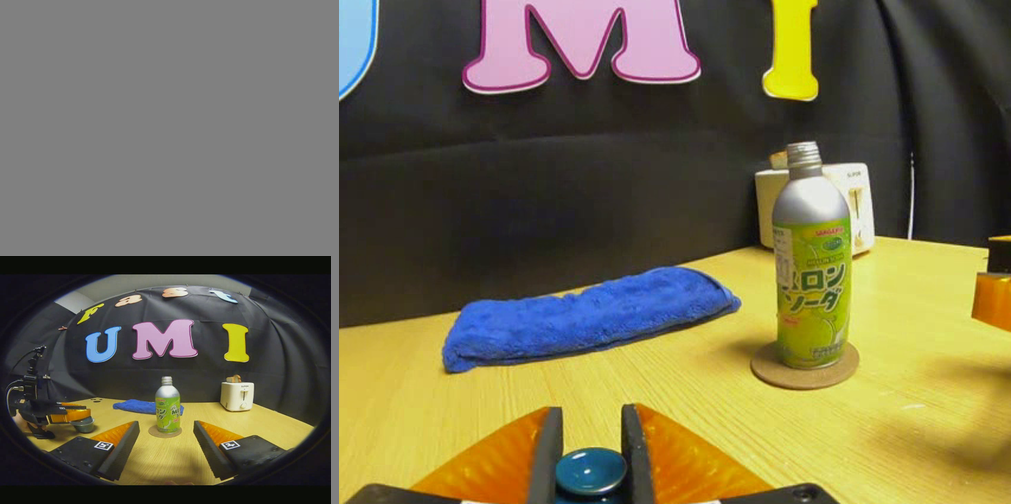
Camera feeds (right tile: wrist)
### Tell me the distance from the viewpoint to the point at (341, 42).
Close to 26.7 cm.

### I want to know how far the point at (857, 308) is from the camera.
The point at (857, 308) sits about 38.8 cm away.

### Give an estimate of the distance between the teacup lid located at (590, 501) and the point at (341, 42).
They're about 58.0 cm apart.

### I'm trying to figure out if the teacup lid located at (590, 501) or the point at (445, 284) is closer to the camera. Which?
The teacup lid located at (590, 501) is nearer.

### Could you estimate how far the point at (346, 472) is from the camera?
Depth: 14.4 cm.

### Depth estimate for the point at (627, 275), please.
It's roughly 60.5 cm from the lens.

